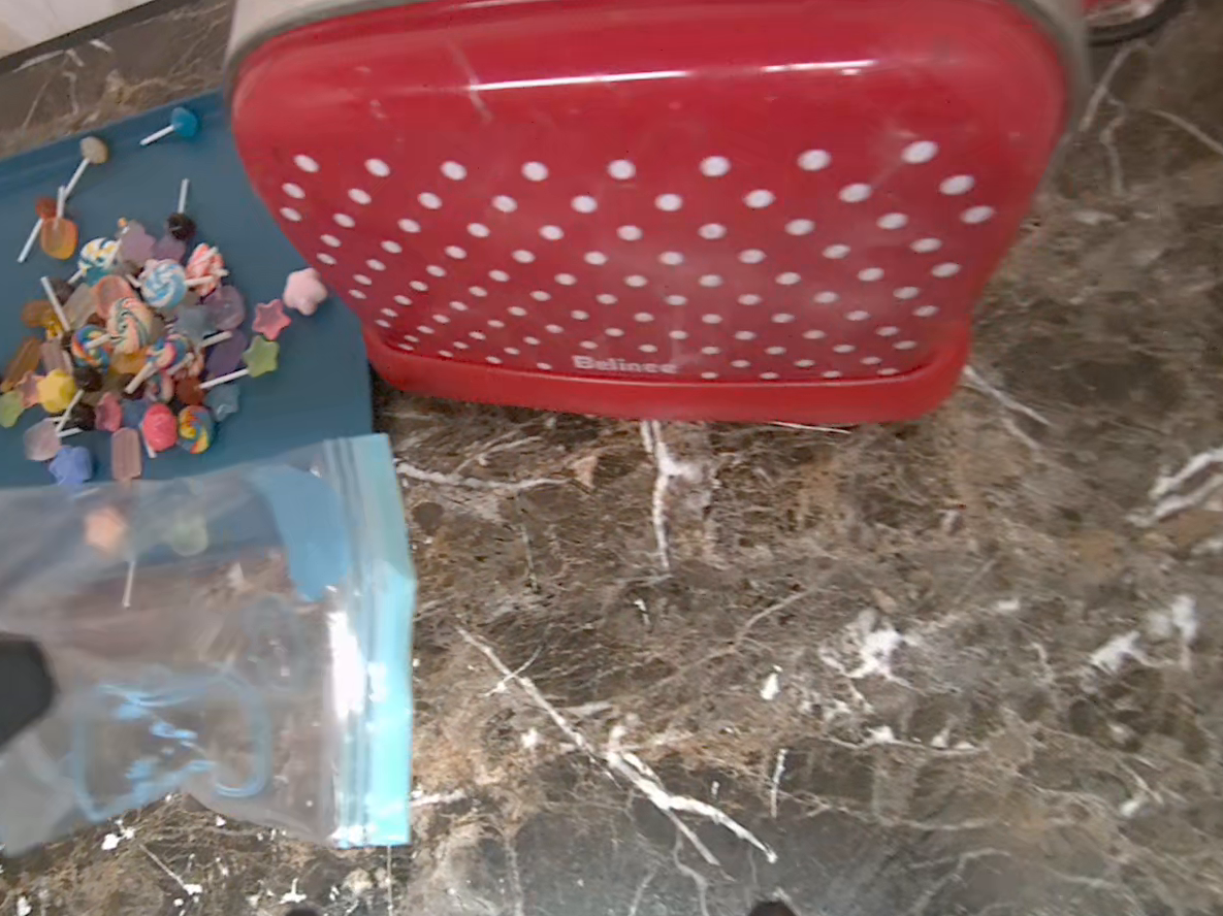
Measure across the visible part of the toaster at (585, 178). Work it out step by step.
Physical size ~ 22.6 cm
Opposite edges: (250, 178), (1042, 178)
Size in pixels = 1042 - 250 = 792 px
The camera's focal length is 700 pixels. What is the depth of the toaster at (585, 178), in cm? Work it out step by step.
Distance = focal length * physical size / size in pixels = 700 * 22.6 / 792 = 20.0 cm
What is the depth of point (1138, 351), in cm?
30.0
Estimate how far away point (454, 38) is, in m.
0.17
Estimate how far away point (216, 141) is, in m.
0.42
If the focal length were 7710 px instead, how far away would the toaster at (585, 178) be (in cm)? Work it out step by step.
Distance = focal length * physical size / size in pixels = 7710 * 22.6 / 792 = 220.0 cm
